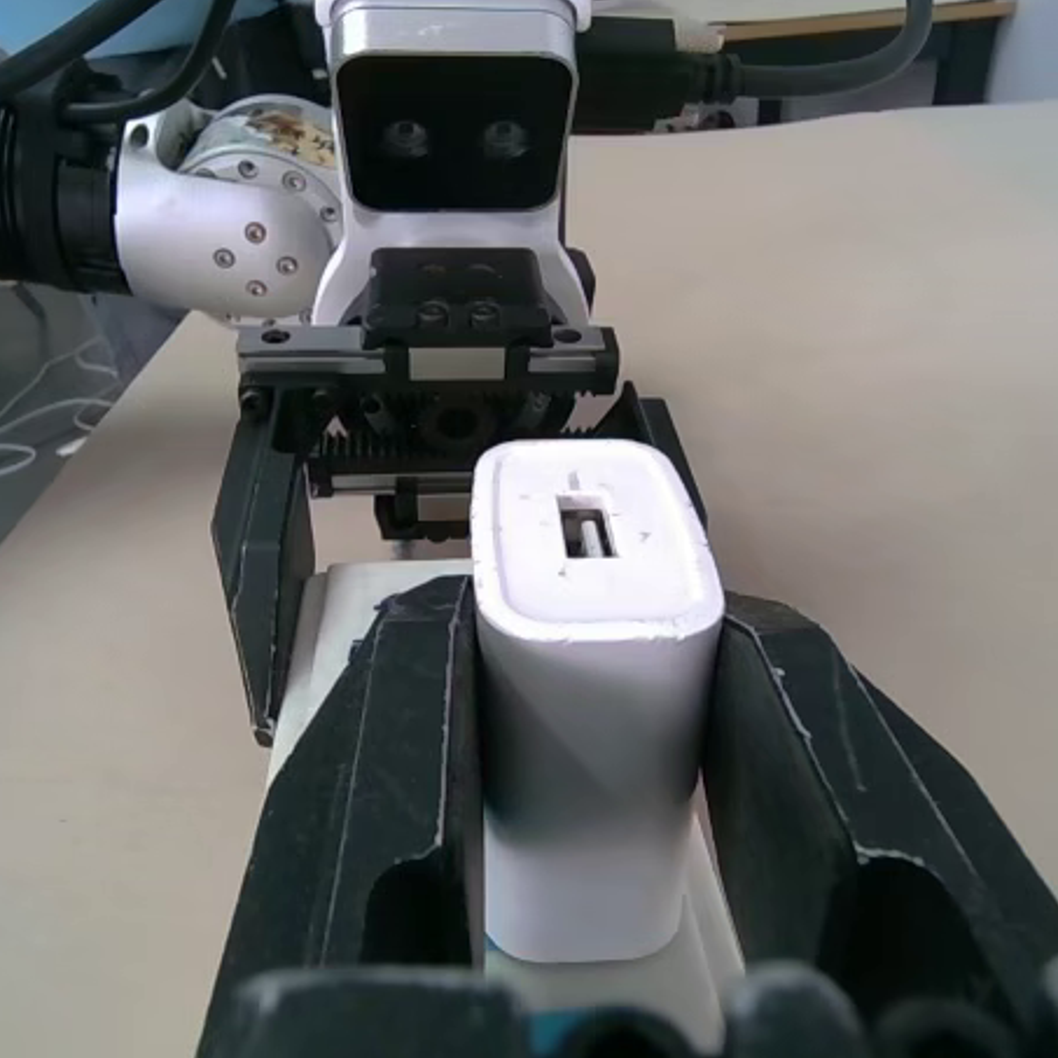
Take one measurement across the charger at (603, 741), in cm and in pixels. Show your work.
Actual size ≈ 5.7 cm
Edges: (593, 439), (611, 962)
Size in the image = √((611 − 593)² + (962 − 439)²) = 523 px
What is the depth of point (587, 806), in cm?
9.0
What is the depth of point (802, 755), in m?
0.066
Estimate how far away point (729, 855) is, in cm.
8.0
